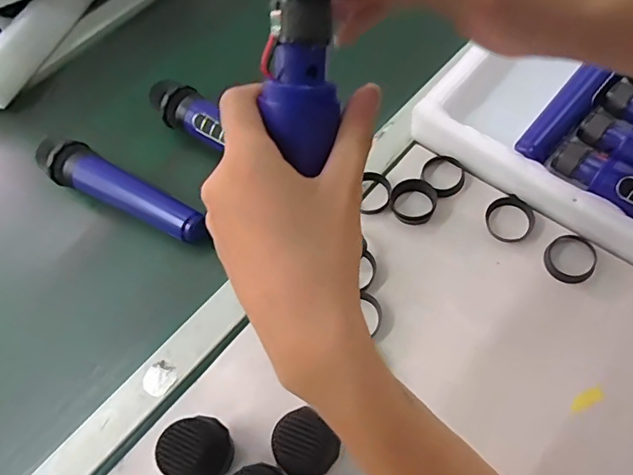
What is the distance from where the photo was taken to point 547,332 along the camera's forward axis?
0.392 meters

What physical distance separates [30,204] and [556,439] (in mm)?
615

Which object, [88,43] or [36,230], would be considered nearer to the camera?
[36,230]

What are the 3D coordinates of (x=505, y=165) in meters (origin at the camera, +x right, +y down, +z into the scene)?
(0.173, -0.065, 0.429)

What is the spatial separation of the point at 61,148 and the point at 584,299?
0.525m

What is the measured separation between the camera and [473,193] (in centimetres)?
46.2

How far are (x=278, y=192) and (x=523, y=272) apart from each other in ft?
0.949

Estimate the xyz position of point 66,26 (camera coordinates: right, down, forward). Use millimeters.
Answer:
(-311, -266, 670)

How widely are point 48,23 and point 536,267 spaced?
644 mm

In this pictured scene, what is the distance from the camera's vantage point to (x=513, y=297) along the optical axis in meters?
0.408

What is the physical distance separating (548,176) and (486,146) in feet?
0.202

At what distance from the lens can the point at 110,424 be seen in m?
0.424

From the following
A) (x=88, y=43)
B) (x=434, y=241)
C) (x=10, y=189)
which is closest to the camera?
(x=434, y=241)

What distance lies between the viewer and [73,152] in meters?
0.540

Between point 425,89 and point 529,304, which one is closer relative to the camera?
point 529,304

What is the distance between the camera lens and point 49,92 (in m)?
0.671

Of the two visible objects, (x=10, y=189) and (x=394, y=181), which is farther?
(x=10, y=189)

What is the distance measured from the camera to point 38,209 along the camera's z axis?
0.626 metres

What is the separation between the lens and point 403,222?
0.456 m

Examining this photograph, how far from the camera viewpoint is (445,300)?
41.6cm

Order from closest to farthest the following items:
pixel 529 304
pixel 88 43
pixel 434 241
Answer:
pixel 529 304
pixel 434 241
pixel 88 43

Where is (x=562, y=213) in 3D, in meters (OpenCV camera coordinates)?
(0.221, -0.022, 0.415)

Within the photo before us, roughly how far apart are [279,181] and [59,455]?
336 millimetres
